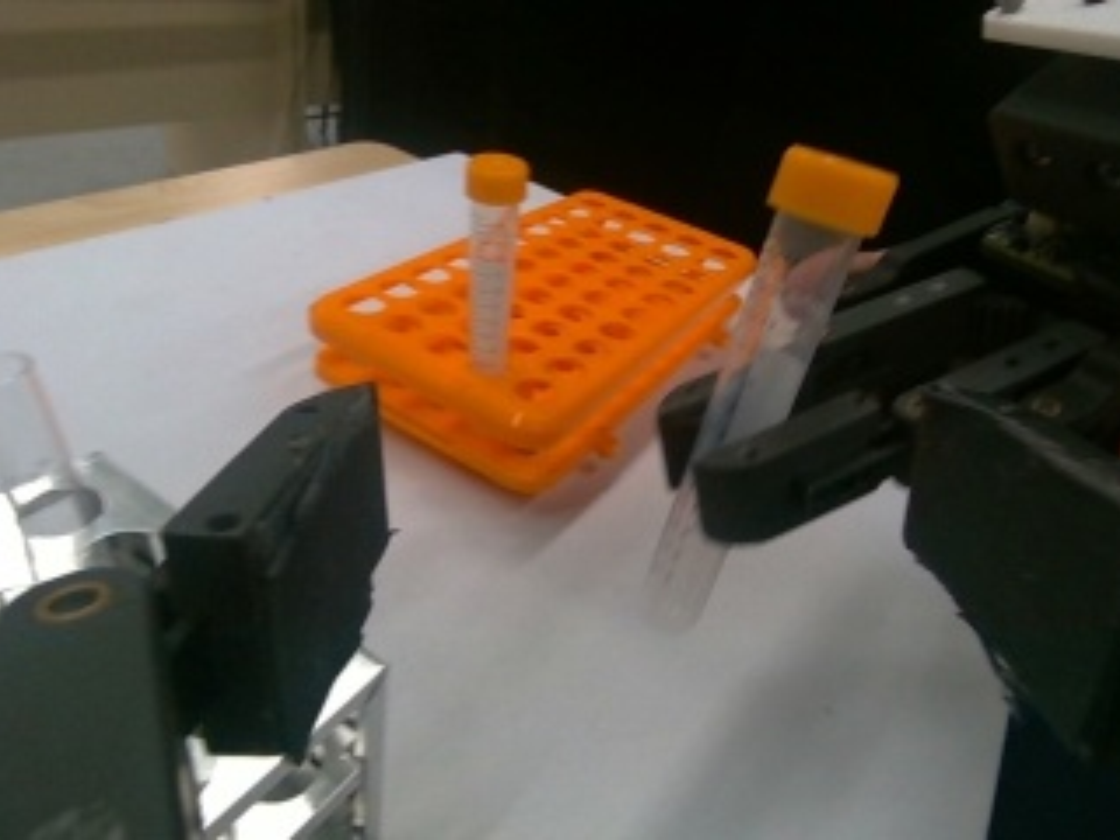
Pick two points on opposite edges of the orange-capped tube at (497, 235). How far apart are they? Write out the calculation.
Physical size ≈ 8.1 cm
Edge pixels: (497, 152), (497, 372)
Size in pixels = 372 − 152 = 220 px
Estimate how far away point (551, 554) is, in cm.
29.4
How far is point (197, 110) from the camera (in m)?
1.658
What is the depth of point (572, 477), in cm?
33.3
